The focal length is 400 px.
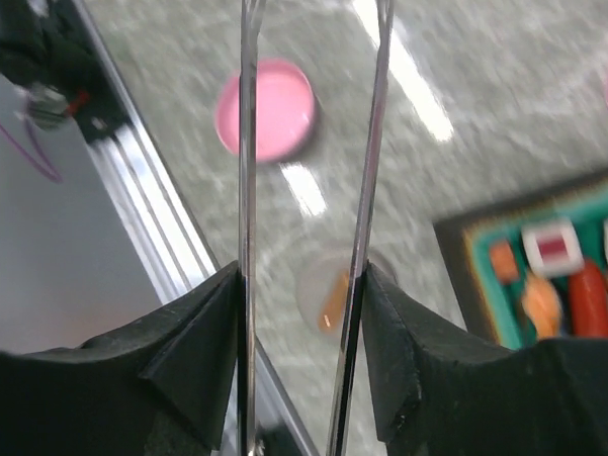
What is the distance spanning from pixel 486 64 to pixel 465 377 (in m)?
0.41

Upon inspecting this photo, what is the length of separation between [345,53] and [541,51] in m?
0.19

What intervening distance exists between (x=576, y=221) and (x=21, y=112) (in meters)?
0.70

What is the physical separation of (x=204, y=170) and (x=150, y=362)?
1.410 feet

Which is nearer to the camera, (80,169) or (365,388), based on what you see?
(365,388)

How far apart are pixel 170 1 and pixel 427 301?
462 millimetres

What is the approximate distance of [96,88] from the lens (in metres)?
0.51

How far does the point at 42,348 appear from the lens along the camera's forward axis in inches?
22.63

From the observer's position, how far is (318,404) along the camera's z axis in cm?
44.9

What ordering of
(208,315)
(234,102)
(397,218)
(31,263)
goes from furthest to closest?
(31,263), (234,102), (397,218), (208,315)

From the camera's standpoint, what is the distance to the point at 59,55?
0.45 metres

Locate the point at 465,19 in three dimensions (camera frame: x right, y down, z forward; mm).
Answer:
(159, -204, 379)

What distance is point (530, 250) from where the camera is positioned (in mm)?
340

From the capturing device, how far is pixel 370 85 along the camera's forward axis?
1.347 ft

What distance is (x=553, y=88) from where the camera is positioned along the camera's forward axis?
358mm

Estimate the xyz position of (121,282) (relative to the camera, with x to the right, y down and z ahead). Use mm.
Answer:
(-237, 71, 525)

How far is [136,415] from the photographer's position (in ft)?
0.21

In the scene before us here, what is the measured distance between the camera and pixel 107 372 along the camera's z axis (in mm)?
54

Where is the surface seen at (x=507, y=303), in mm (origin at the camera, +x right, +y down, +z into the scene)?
(192, 72, 369)

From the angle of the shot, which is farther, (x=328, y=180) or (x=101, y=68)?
(x=101, y=68)

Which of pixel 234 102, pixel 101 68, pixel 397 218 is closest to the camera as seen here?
pixel 397 218

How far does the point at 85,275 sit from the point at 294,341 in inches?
11.99

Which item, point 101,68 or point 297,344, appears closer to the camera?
point 297,344
